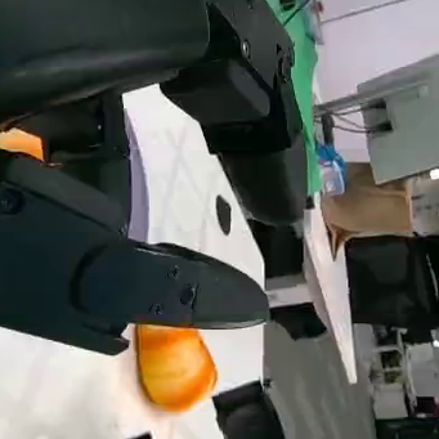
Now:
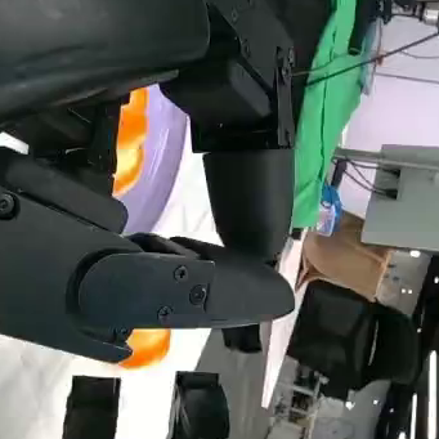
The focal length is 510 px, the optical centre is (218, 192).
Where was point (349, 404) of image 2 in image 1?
[437, 343]
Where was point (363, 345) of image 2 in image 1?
[424, 283]
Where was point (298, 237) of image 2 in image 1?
[312, 206]
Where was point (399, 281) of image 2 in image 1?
[433, 207]
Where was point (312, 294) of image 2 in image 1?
[352, 254]
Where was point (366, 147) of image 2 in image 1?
[342, 94]
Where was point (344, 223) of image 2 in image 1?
[353, 174]
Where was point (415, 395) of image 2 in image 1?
out of view
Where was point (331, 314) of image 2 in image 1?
[380, 266]
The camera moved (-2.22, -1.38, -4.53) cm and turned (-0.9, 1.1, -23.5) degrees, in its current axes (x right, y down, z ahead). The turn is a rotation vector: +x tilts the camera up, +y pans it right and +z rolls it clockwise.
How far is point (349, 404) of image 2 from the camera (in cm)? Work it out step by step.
Same point in image 1: (437, 343)
Lens distortion: small
With the camera's turn undone = (437, 343) rotated by (0.9, -1.1, 23.5) degrees = (349, 405)
Parallax in y = 405 - 404 = 1 px, too small to triangulate
Depth ≈ 593.8 cm
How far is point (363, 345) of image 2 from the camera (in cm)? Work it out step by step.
Same point in image 1: (424, 283)
Lens distortion: small
With the camera's turn undone = (424, 283) rotated by (0.9, -1.1, 23.5) degrees = (361, 346)
Parallax in x = 361 - 363 = -2 px, too small to triangulate
Depth ≈ 230.0 cm
